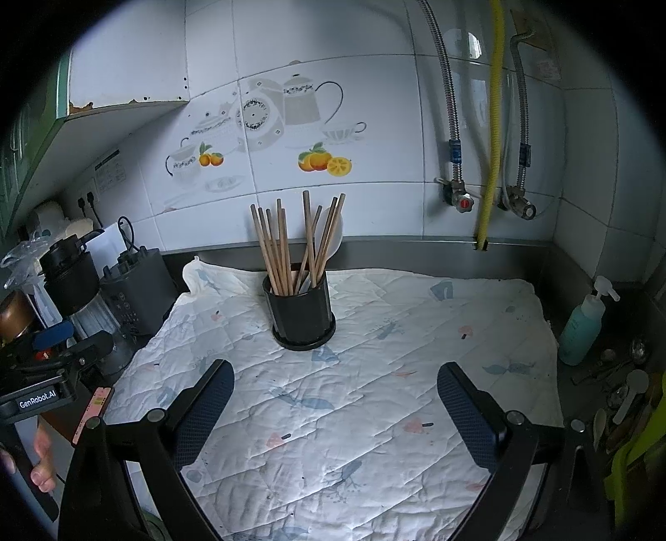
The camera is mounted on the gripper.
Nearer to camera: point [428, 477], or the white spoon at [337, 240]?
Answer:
Point [428, 477]
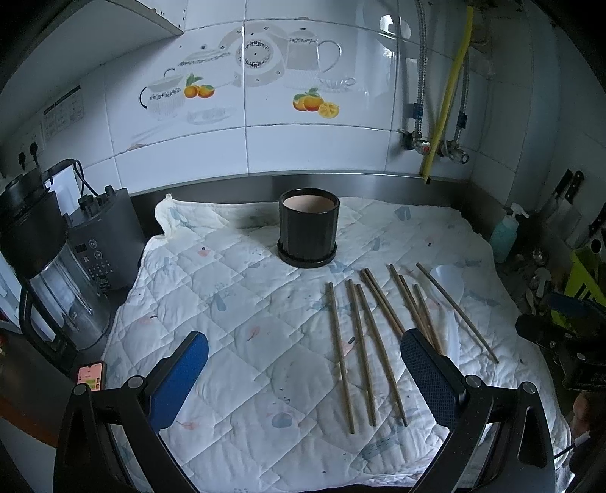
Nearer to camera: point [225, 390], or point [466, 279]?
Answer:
Point [225, 390]
